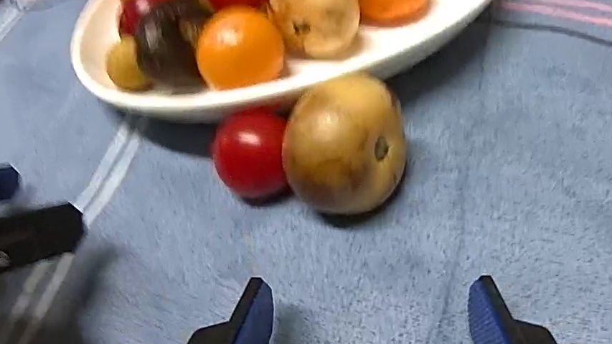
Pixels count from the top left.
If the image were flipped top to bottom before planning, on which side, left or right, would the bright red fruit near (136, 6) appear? left
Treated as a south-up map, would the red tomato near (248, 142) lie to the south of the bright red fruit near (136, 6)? no
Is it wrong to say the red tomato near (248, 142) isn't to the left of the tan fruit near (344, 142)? yes
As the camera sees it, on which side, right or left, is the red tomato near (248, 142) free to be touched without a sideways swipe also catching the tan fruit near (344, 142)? left
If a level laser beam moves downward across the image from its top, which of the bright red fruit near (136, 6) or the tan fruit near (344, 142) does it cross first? the bright red fruit
